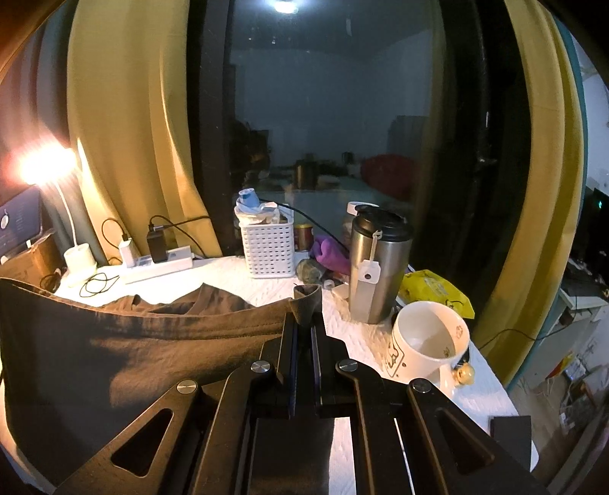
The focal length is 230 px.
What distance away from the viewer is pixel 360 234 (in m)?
0.289

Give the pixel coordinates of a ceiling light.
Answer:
(282, 5)

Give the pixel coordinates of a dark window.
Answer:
(324, 114)

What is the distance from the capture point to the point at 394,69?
47.9 centimetres

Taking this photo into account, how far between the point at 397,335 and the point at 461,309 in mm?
175

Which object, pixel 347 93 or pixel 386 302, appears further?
pixel 347 93

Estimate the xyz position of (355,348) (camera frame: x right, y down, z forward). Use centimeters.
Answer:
(7.7, 12.6, 31.5)

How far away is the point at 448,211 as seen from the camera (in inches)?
28.18

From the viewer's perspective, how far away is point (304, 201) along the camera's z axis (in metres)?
0.593

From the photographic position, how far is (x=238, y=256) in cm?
54.5

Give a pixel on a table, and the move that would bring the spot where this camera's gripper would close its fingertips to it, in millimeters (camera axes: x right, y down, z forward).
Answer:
(236, 272), offset (-141, -11, 357)

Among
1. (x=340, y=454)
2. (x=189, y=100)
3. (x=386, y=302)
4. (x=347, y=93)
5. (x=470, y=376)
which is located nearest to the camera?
(x=470, y=376)

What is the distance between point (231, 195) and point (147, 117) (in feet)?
0.905

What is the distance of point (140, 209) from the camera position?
444 millimetres

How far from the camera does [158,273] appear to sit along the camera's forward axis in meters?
0.467

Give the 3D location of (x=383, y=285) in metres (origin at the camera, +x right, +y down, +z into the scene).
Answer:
(0.108, 0.032, 0.297)

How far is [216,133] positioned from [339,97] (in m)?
0.315

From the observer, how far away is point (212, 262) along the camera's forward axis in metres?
0.520

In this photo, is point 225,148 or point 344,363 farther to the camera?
point 225,148

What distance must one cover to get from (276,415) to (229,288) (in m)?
0.400
